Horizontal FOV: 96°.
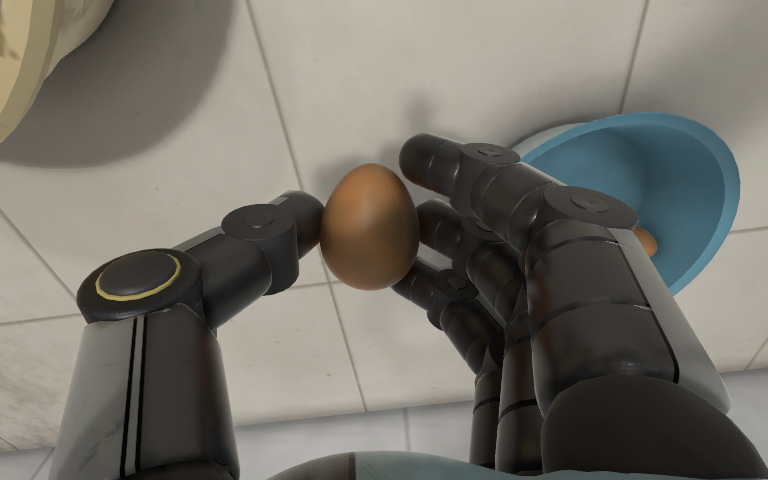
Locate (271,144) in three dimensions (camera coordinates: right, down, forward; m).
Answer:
(-0.103, -0.087, 0.317)

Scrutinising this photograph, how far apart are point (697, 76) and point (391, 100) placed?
264 mm

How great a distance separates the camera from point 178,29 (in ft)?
0.869

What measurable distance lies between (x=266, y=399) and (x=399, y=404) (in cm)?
20.9

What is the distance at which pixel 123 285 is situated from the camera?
0.087 m

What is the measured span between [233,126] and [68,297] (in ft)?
1.013

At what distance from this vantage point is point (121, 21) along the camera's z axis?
0.261 metres

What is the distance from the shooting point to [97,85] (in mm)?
284

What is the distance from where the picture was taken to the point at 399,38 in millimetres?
274

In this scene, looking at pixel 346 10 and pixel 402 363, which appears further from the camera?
pixel 402 363

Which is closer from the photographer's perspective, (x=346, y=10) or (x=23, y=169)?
(x=346, y=10)

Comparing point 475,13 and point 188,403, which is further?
point 475,13

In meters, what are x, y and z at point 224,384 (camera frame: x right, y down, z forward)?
(-0.038, 0.034, 0.083)

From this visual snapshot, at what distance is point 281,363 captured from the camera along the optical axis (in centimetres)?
49.1

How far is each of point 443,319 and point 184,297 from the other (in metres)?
0.099

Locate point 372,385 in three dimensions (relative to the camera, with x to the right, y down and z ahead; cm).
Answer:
(-1.8, 22.2, 52.8)

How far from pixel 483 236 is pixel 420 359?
1.326 ft

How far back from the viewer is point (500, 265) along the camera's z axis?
0.122 meters

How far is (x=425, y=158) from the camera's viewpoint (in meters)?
0.129

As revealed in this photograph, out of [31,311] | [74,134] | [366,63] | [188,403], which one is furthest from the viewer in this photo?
[31,311]

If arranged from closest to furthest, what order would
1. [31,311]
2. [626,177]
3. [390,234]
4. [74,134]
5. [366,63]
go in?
[390,234] < [366,63] < [74,134] < [626,177] < [31,311]

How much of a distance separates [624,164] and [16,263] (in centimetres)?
64.5

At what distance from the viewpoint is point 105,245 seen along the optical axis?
37.0 cm
